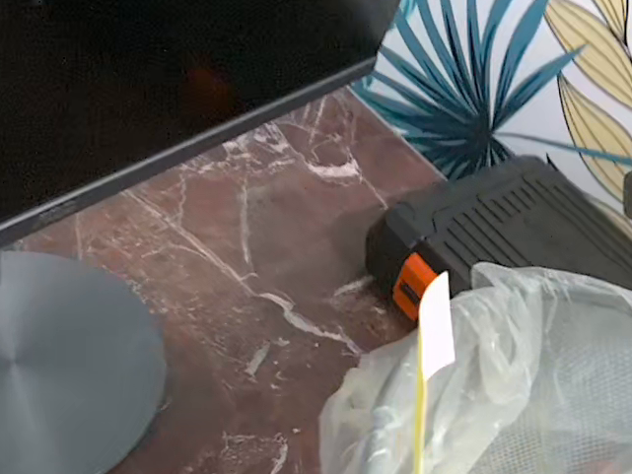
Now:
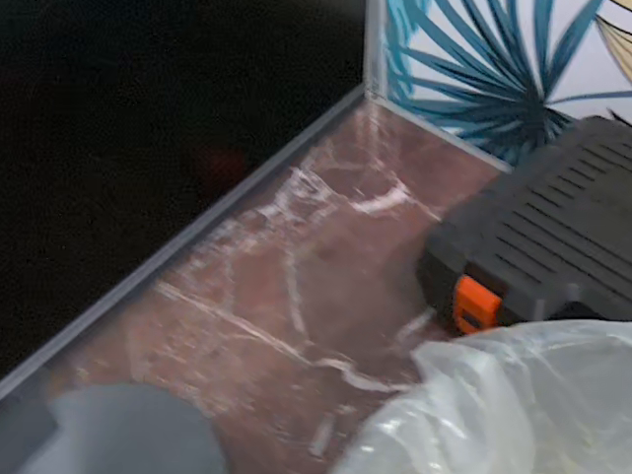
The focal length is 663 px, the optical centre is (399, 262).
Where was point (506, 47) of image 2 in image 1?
[471, 73]
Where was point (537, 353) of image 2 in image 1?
[566, 291]
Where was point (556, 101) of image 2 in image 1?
[502, 133]
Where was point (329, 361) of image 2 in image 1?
[271, 295]
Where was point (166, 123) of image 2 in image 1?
[247, 23]
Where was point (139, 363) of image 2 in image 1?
[83, 245]
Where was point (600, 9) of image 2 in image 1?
[564, 68]
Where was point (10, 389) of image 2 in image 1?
[43, 213]
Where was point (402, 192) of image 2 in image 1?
[354, 168]
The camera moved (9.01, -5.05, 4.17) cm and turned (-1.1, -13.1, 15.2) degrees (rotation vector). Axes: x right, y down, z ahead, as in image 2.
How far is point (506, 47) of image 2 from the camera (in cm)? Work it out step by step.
Match in image 1: (471, 73)
Lens distortion: small, but non-square pixels can throw off triangulation
Estimated depth ≈ 74.8 cm
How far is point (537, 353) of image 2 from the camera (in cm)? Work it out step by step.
Match in image 1: (566, 291)
Lens distortion: small
Corrected for the turn = (566, 291) rotated by (1.1, 13.1, -15.2) degrees = (739, 210)
Disparity in x = 739 − 537 = 202 px
Pixels from centre = 739 − 399 = 340 px
Depth = (focal length × move right − pixels from centre × move ahead) / disparity = (663 × 9.01 − 340 × 4.17) / 202 = (5973.63 − 1417.8) / 202 = 4555.83 / 202 = 22.6 cm
